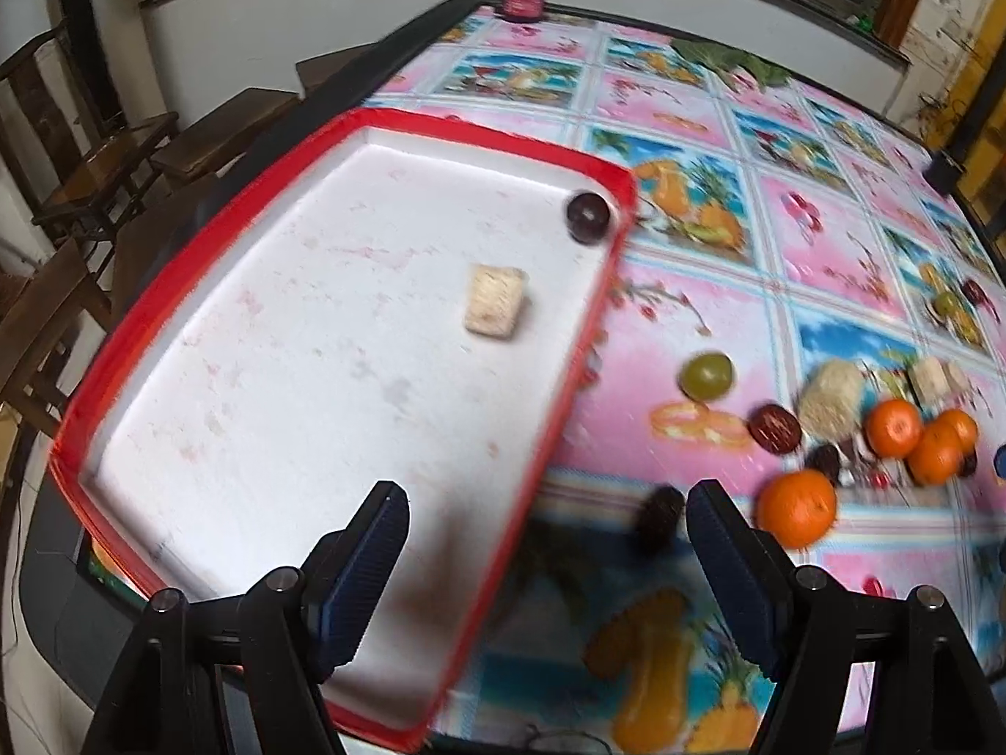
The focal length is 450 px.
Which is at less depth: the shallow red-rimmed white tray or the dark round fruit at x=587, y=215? The shallow red-rimmed white tray
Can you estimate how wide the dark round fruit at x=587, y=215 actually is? 1.0 in
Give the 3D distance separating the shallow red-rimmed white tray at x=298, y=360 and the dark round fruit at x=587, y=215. 6.5 in
